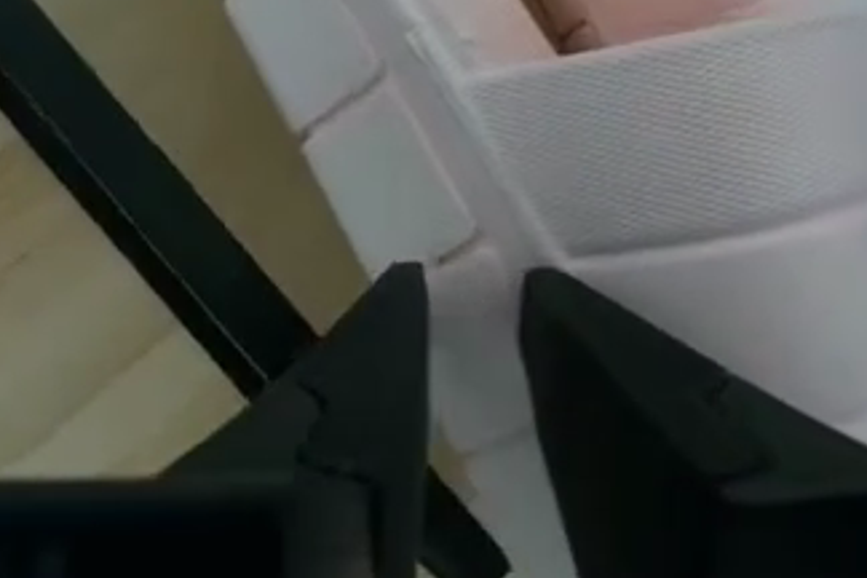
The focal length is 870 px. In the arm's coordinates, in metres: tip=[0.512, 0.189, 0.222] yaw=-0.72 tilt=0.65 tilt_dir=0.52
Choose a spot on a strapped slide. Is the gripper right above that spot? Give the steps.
Strapped slide: pixel (667, 167)
Going straight down, the gripper lands at: (481, 314)
Gap right in the image ≈ 0.016 m
Gap up in the image ≈ 0.015 m
Image right, in the arm's axes = (cos(yaw), sin(yaw)) = (cos(-0.72), sin(-0.72)) = (0.752, -0.659)
Image up, in the arm's axes = (-sin(yaw), cos(yaw)) = (0.659, 0.752)
Move = gap right × image right + gap up × image up = 0.016 × (0.752, -0.659) + 0.015 × (0.659, 0.752) = (0.022, 0.001) m
Target = tip + move = (0.512, 0.189) + (0.022, 0.001) = (0.534, 0.190) m
Length of the move = √(0.022² + 0.001²) = 0.022 m
Lined up (within 0.02 m)? 0.022 ≥ 0.02, so no
